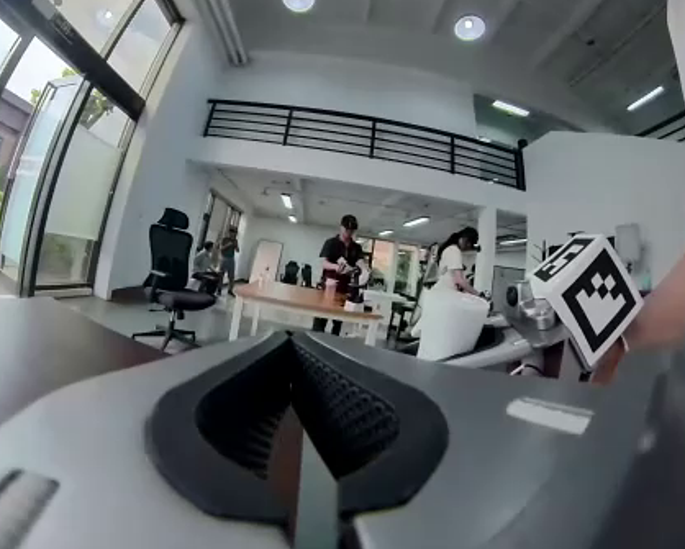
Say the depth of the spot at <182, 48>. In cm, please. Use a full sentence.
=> From where the picture was taken, the spot at <182, 48> is about 208 centimeters away.
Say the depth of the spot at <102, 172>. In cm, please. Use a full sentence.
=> From where the picture was taken, the spot at <102, 172> is about 188 centimeters away.
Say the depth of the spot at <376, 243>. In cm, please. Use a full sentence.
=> From where the picture was taken, the spot at <376, 243> is about 602 centimeters away.
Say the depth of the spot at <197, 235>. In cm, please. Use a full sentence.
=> From where the picture was taken, the spot at <197, 235> is about 428 centimeters away.
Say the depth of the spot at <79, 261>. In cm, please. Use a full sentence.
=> From where the picture was taken, the spot at <79, 261> is about 194 centimeters away.
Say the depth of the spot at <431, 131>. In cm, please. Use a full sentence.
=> From where the picture was taken, the spot at <431, 131> is about 387 centimeters away.
